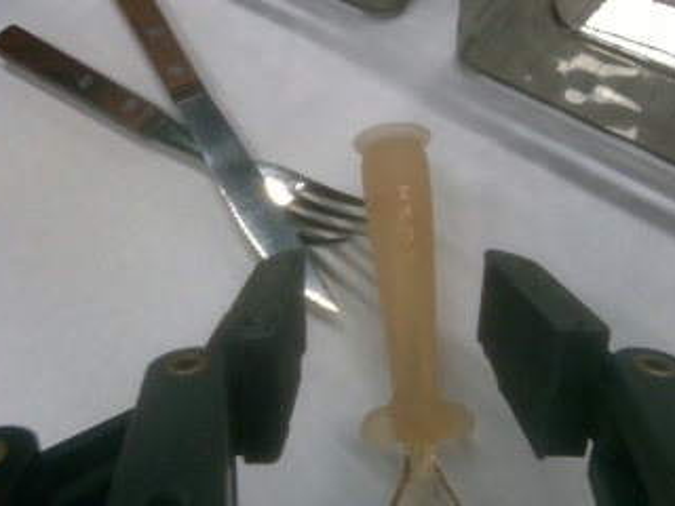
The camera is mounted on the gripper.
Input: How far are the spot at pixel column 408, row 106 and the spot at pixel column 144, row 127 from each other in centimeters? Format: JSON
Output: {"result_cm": 10.0}
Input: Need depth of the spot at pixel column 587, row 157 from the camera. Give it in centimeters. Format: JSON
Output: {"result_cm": 15.2}
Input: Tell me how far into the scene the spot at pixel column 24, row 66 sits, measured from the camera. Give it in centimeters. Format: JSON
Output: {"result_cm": 20.0}
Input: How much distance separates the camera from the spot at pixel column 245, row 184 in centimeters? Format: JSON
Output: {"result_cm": 15.7}
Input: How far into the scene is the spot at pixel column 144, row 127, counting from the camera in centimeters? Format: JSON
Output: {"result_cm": 17.5}
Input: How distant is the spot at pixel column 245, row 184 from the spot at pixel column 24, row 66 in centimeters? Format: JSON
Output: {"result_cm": 12.5}
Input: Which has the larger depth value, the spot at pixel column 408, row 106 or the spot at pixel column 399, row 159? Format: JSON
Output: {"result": "spot at pixel column 408, row 106"}
